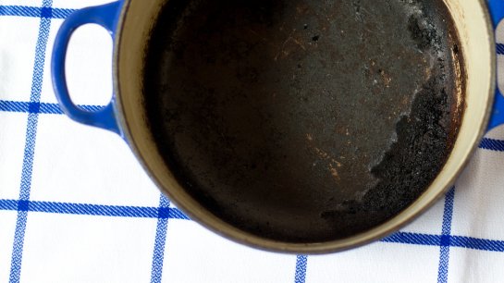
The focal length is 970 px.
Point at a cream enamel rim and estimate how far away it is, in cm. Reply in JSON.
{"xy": [457, 152], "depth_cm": 63.9}
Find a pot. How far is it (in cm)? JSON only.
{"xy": [307, 68], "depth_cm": 69.1}
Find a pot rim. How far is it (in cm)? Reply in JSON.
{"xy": [243, 234], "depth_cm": 60.3}
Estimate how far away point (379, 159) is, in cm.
68.2
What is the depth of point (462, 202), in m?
0.68
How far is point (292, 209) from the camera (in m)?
0.68
